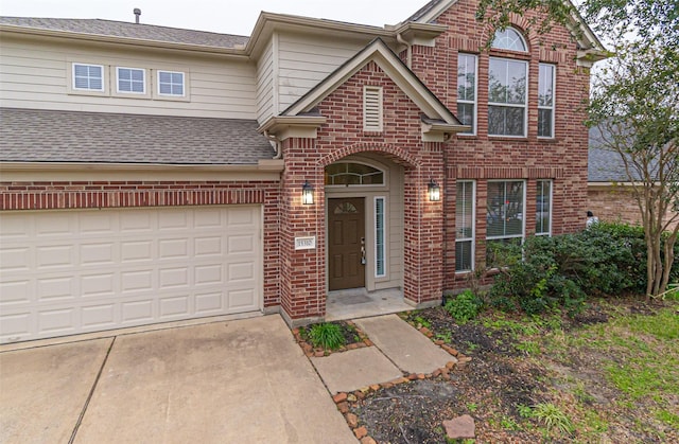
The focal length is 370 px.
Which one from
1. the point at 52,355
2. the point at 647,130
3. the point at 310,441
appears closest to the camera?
the point at 310,441

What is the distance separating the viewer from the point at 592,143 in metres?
14.8

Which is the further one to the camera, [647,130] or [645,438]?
[647,130]

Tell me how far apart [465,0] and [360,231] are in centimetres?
546

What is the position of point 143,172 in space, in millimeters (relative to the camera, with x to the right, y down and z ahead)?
(-3244, -826, 6090)

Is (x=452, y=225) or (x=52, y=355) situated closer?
(x=52, y=355)

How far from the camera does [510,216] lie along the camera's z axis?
861 cm

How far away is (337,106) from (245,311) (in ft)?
13.7

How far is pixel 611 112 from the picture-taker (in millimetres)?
7570

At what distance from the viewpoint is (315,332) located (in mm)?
5875

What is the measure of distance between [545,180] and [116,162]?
29.7 feet

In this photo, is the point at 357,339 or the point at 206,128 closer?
the point at 357,339

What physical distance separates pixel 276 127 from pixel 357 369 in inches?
160

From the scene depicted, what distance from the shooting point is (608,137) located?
44.1 feet

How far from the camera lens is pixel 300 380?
15.4 ft

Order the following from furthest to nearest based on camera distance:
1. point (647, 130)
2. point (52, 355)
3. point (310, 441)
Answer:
point (647, 130), point (52, 355), point (310, 441)

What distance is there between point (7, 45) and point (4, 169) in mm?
3244

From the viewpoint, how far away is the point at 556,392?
14.6 ft

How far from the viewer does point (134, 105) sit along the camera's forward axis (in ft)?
24.5

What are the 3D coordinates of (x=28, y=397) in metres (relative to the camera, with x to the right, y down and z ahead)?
(-3.67, 2.07, 4.33)

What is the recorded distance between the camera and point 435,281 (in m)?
7.30

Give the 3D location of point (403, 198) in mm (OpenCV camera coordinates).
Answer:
(1399, -509, 8008)

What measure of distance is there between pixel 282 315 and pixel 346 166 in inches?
128
